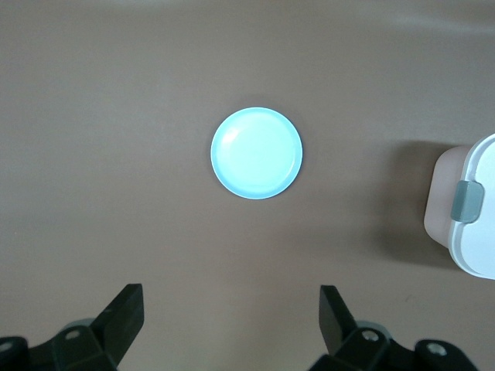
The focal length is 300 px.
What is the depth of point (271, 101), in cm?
61.2
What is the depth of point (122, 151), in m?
0.64
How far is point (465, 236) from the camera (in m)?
0.47
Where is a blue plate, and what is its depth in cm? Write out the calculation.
Location: (257, 147)
Endpoints: (256, 107), (256, 199)
Apparent size = 199 - 107 = 92 px
Real size ~ 18.5 cm
Distance from the camera = focal length * real size / apparent size = 300 * 18.5 / 92 = 60.3 cm
